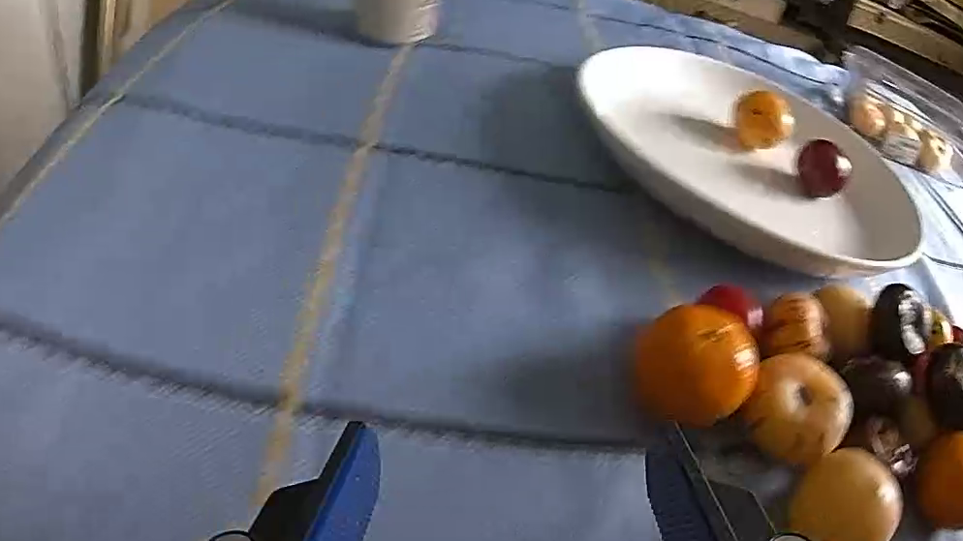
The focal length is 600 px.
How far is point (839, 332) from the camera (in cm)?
25.7
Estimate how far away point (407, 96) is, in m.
0.362
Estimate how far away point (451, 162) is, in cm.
32.1
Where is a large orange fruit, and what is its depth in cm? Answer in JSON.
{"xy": [697, 359], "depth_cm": 20.3}
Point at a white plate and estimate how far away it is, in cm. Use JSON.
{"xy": [659, 105], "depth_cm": 41.8}
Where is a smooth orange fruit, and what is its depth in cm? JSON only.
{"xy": [848, 503], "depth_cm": 17.3}
